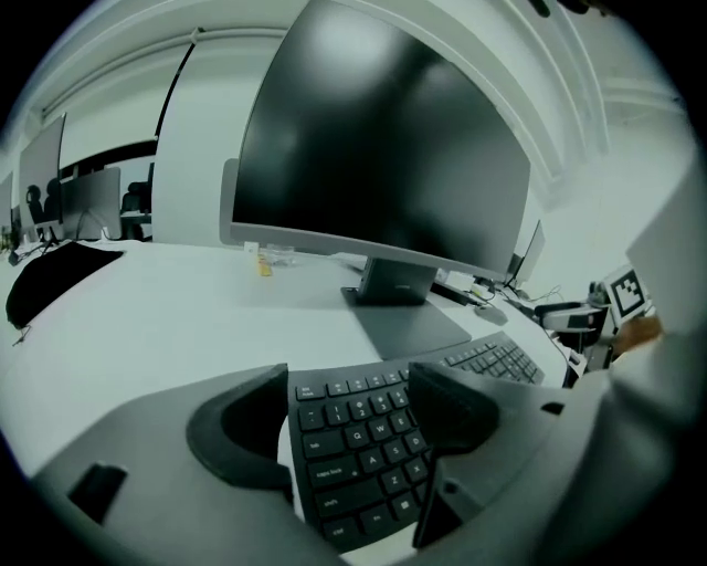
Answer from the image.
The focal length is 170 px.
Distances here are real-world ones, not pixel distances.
**How much distance lies between pixel (369, 379) and pixel (283, 178), point to point?**
Roughly 19.4 centimetres

**How much distance lies between pixel (467, 292) and pixel (336, 279), point to point?**
Roughly 50.4 centimetres

**How much distance lies between pixel (224, 189) and pixel (362, 399), point to point?**
Roughly 53.7 centimetres

**Is pixel (336, 279) nearer to the camera than pixel (362, 399), or the other way round?**
Pixel (362, 399)

